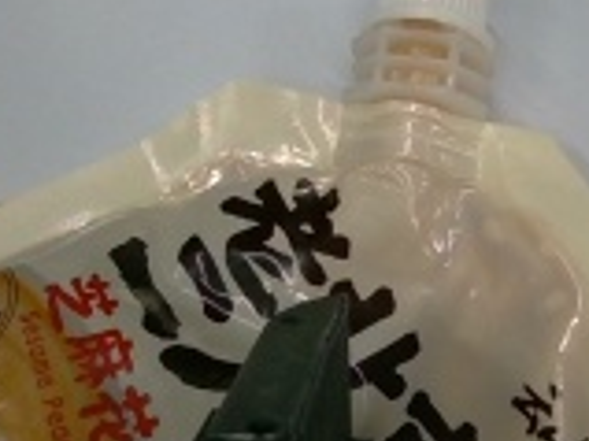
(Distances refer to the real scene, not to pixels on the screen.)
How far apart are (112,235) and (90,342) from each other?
0.022 meters

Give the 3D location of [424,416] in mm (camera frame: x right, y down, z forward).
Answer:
(16, 24, 96)

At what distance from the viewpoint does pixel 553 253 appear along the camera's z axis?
0.103 meters

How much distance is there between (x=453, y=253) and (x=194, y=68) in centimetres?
6.1

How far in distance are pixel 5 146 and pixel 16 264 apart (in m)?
0.027

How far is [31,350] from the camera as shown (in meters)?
0.113

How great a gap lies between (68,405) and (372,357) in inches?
1.53

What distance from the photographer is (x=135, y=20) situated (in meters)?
0.153

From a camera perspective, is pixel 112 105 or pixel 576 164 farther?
pixel 112 105

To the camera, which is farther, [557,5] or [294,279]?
[557,5]

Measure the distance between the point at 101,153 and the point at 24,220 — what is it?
1.6cm

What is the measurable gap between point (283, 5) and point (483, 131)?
0.154 ft

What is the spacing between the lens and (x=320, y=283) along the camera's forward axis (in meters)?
0.114

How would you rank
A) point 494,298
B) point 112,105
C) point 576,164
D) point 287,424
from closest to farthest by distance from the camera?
point 287,424
point 494,298
point 576,164
point 112,105

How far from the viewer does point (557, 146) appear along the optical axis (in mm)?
125

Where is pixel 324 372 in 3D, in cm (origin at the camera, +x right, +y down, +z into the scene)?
(0.3, 1.5, 7.8)

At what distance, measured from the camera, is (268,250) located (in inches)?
4.72

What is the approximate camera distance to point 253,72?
14.3 centimetres

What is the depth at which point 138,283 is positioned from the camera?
0.121m

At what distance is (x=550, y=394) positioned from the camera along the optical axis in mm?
92

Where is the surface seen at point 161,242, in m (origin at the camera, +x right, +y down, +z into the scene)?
(-0.019, 0.004, 0.126)

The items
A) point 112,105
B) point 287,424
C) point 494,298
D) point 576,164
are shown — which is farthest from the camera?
point 112,105
